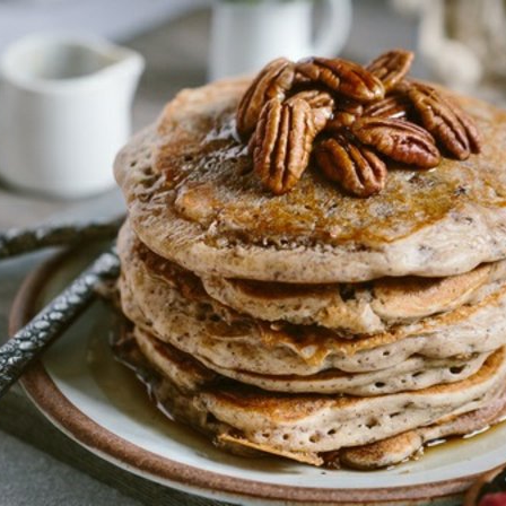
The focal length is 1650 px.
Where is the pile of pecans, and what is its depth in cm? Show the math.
Pixel: (347, 122)
Endpoints: (236, 120), (473, 124)
Size in pixels = sqrt((473 - 236)^2 + (124 - 120)^2) = 237 px
Real size ≈ 6.5 cm
Depth = focal length * real size / size in pixels = 1650 * 6.5 / 237 = 45.3 cm
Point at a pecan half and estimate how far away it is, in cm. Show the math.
Pixel: (282, 142)
Endpoints: (273, 192), (291, 98)
Size in pixels = sqrt((291 - 273)^2 + (192 - 98)^2) = 96 px
Real size ≈ 2.5 cm
Depth = focal length * real size / size in pixels = 1650 * 2.5 / 96 = 43.0 cm
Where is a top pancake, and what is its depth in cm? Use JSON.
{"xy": [331, 221], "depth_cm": 42.4}
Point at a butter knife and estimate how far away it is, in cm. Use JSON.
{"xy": [40, 331], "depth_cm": 46.6}
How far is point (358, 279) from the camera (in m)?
0.41
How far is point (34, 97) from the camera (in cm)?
57.8
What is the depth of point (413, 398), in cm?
44.1
